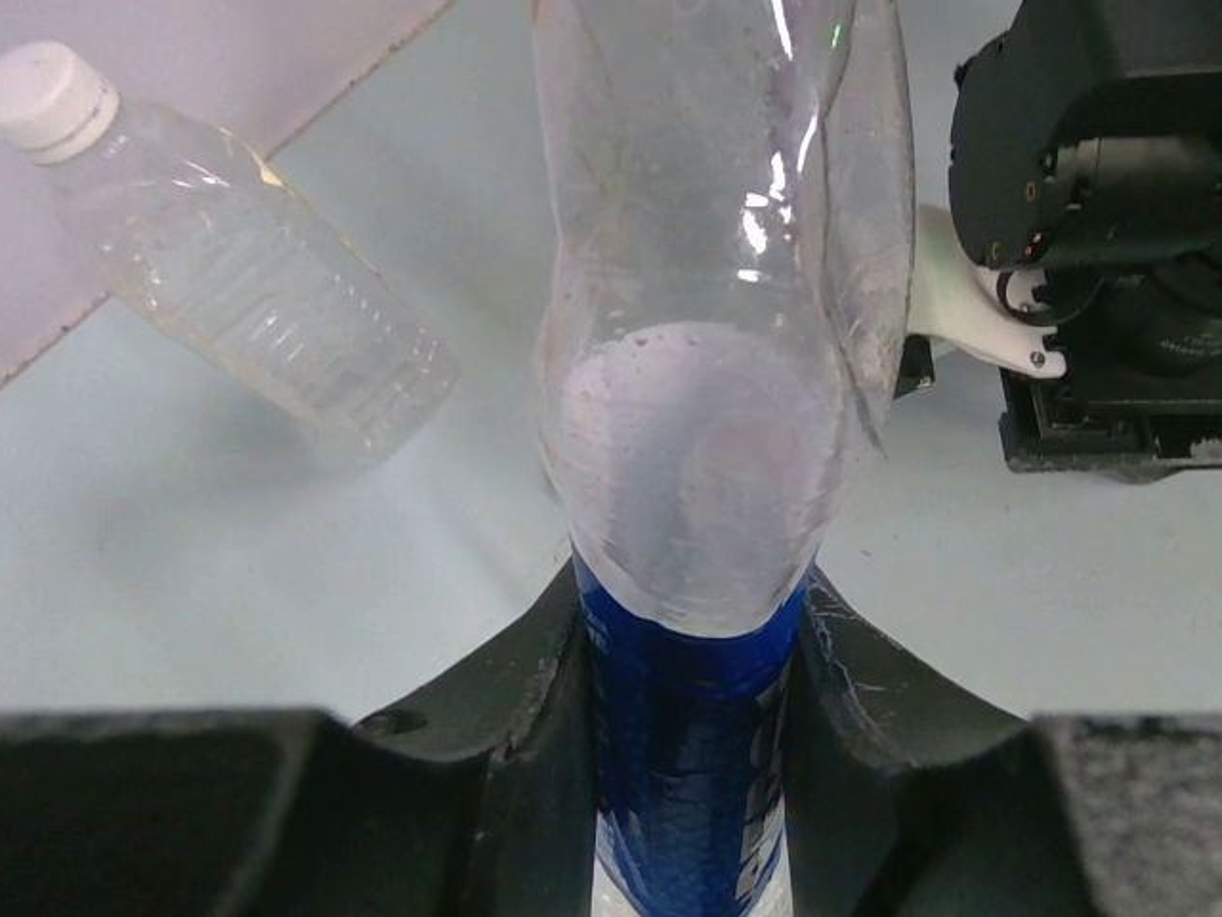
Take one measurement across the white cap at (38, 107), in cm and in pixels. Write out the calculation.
Physical size ≈ 3.9 cm
Edge pixels: (7, 142), (83, 59)
Apparent size = √((83 − 7)² + (142 − 59)²) = 113 px
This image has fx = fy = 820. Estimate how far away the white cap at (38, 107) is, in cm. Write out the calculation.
Depth = focal length × physical size ÷ apparent size = 820 × 3.9 ÷ 113 = 28.3 cm
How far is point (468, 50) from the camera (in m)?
0.590
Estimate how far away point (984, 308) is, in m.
0.280
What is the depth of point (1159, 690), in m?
0.344
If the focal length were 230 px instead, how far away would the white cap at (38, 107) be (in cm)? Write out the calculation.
Depth = focal length × physical size ÷ apparent size = 230 × 3.9 ÷ 113 = 7.9 cm
